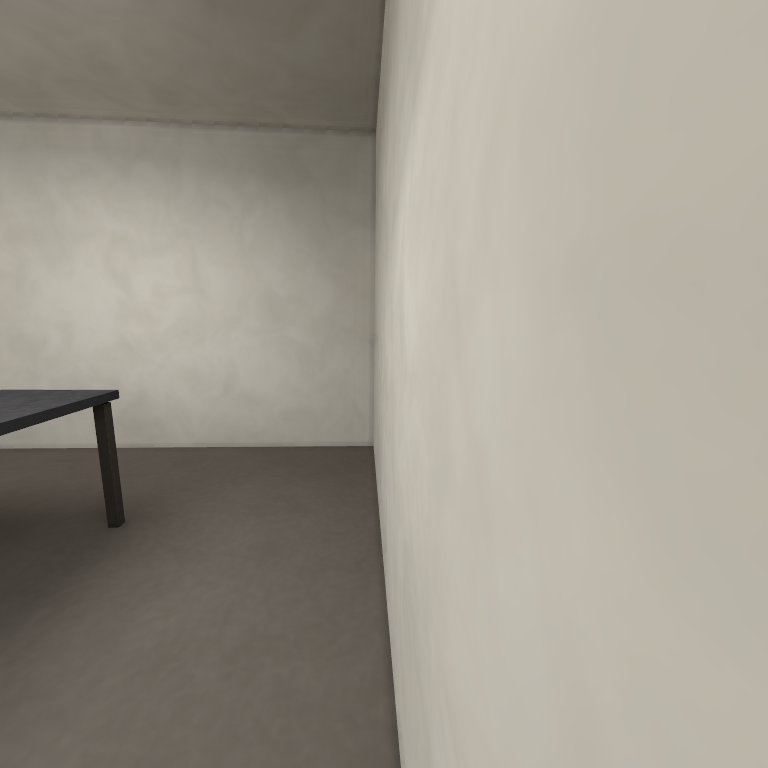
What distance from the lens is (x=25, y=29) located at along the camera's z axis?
201.9 cm

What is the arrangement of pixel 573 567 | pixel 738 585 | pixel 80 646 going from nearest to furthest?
1. pixel 738 585
2. pixel 573 567
3. pixel 80 646

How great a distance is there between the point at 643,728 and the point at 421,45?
0.938 meters

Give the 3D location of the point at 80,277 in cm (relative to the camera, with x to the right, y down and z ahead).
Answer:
(-263.7, -92.5, 312.0)

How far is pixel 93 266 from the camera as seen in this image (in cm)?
311.1

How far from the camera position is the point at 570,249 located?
0.188 m

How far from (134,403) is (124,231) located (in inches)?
59.55

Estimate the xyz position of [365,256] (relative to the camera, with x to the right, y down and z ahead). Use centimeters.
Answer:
(-16.6, -114.6, 322.7)

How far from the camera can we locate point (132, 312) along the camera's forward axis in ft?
10.480

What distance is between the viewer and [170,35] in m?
2.048

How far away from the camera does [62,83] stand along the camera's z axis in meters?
2.482

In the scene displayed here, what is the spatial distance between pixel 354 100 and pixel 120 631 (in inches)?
133.10

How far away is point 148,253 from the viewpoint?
10.232ft

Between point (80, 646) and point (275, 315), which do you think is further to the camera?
point (275, 315)

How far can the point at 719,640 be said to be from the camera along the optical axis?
0.109 meters

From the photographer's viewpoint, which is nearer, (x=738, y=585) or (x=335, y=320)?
(x=738, y=585)

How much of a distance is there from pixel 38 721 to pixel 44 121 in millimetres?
4010

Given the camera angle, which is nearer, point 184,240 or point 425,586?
point 425,586

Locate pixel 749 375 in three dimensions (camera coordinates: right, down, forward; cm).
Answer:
(10.3, -0.2, 10.1)

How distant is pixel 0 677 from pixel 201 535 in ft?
2.854

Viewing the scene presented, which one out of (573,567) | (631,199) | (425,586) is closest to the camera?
(631,199)

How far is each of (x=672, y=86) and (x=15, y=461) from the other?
4411 millimetres

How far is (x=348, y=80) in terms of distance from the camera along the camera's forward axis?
2.411 metres
